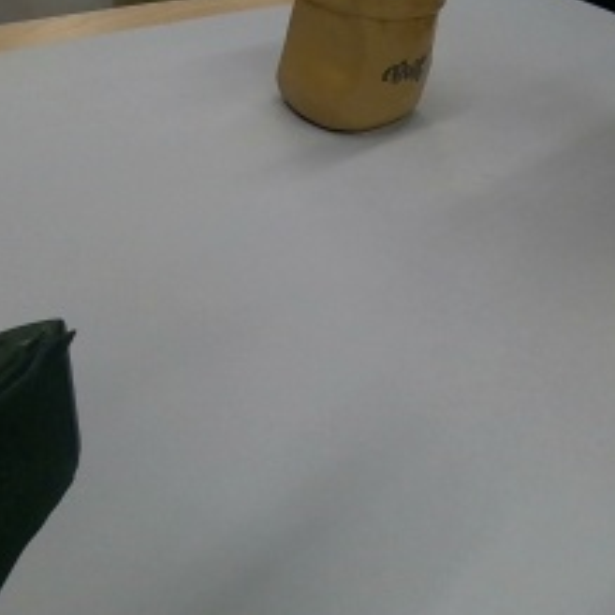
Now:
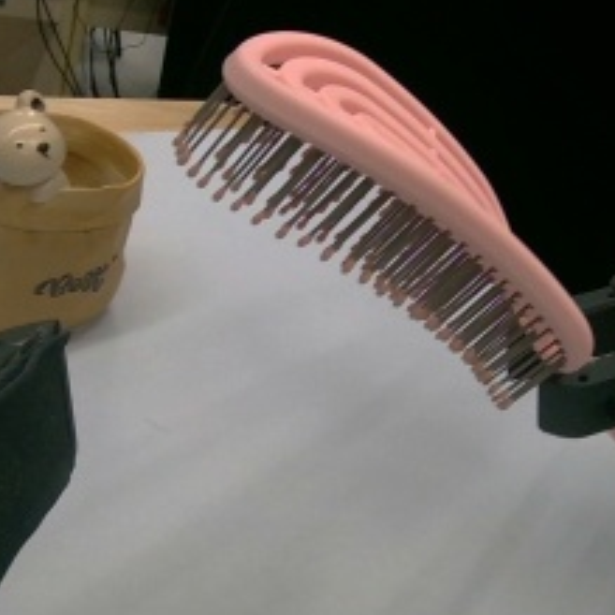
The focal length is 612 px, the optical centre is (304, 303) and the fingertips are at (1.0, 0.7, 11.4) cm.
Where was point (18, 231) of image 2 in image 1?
[374, 22]
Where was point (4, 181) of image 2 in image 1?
out of view
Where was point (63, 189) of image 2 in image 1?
out of view
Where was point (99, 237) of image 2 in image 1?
[424, 26]
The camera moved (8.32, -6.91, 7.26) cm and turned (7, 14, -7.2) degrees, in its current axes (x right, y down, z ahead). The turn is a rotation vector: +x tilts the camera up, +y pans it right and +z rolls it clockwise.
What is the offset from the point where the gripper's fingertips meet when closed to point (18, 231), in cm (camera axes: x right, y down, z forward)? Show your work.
Same point in image 1: (374, 22)
Lens distortion: small
With the camera's turn undone = (374, 22) rotated by (-7, -14, 7.2) degrees = (253, 110)
Parallax in x = 253 − 18 = 235 px
Pixels from centre = 253 − 304 = -51 px
Depth = (focal length × move right − pixels from centre × move ahead) / parallax = (612 × 8.32 − (-51) × 7.26) / 235 = (5091.84 − (-370.26)) / 235 = 5462.1 / 235 = 23.2 cm
Right of the camera = (x − centre x) × depth / focal length = (18 − 304) × 23.2 / 612 = -10.8 cm
Down from the camera = (y − centre y) × depth / focal length = (231 − 303) × 23.2 / 612 = -2.7 cm
From the fingertips = (right, down, depth) − fingertips = (-10.8, -2.7, 23.2) − (1.0, 0.7, 11.4) = (-11.8, -3.4, 11.8) cm
Between the fingers? no
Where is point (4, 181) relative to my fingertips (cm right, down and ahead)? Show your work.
Same point in image 1: out of view, so can't triangulate
Depth by eye ≈ 21.5 cm
Right of the camera = (x − centre x) × depth / focal length = (4 − 304) × 21.5 / 612 = -10.5 cm
Down from the camera = (y − centre y) × depth / focal length = (181 − 303) × 21.5 / 612 = -4.3 cm
From the fingertips = (right, down, depth) − fingertips = (-10.5, -4.3, 21.5) − (1.0, 0.7, 11.4) = (-11.5, -5.0, 10.1) cm
Between the fingers? no
